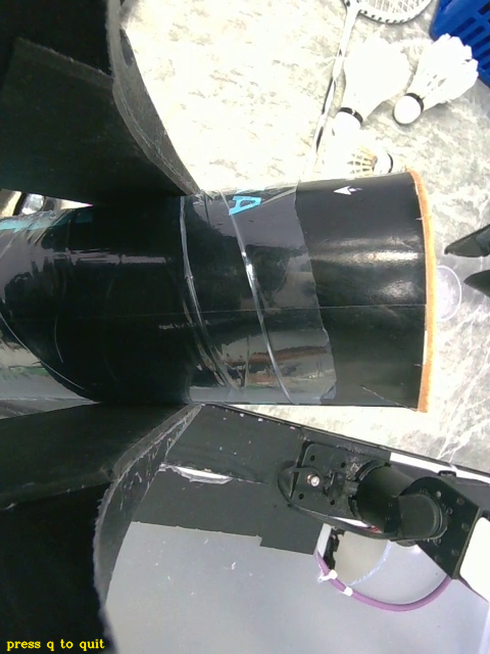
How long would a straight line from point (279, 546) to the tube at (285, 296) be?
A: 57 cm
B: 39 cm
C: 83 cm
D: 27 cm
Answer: B
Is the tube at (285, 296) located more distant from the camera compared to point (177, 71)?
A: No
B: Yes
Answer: A
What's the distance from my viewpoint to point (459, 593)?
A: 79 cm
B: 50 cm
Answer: B
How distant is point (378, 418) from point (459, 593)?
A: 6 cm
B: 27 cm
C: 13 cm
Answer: B
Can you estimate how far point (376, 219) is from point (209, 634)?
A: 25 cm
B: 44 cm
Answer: B
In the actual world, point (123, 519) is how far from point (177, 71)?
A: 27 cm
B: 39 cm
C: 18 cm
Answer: B
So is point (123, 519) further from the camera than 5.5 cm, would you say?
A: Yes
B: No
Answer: A
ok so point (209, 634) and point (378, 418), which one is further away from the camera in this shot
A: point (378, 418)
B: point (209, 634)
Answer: A
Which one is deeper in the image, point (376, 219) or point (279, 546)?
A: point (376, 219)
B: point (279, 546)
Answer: B
